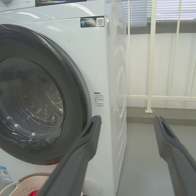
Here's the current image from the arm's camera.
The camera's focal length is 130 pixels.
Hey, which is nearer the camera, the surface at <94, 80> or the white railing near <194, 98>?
The surface at <94, 80>

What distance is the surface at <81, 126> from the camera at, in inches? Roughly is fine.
About 17 inches

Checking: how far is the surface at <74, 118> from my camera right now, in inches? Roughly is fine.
About 17 inches

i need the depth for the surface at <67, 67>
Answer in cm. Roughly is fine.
About 38 centimetres

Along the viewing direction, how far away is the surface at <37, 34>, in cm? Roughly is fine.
About 39 centimetres

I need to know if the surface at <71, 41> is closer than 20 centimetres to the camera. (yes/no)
No

